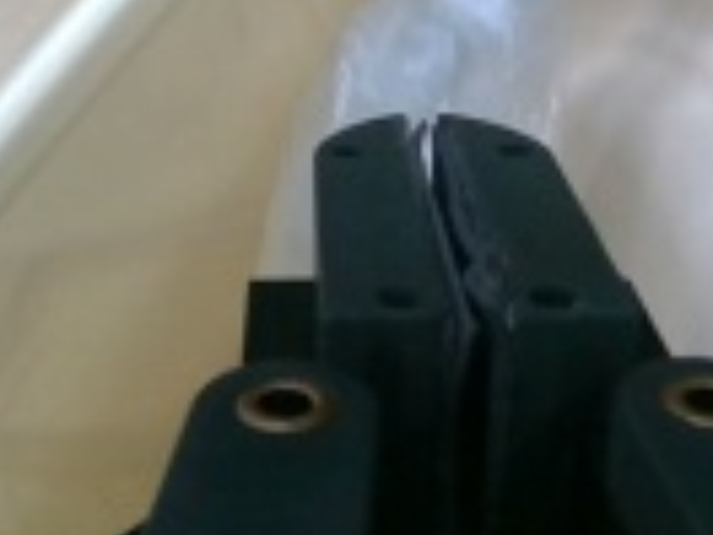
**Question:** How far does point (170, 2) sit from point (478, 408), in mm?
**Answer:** 119 mm

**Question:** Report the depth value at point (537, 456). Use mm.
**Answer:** 83 mm

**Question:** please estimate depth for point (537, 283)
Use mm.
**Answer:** 83 mm

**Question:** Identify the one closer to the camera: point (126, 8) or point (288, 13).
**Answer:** point (126, 8)

